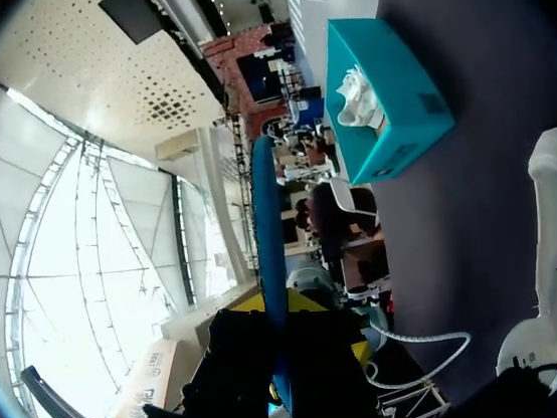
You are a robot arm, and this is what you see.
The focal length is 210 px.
What's the z-distance of the surface at (x=281, y=54) from the camera in meters? Digits only. 5.31
How far away does the surface at (x=123, y=169) sit from the point where this was shot in meters? Digits only. 6.07
Looking at this photo, is the surface at (x=354, y=257) farther from the camera than the surface at (x=145, y=234)? Answer yes or no. No
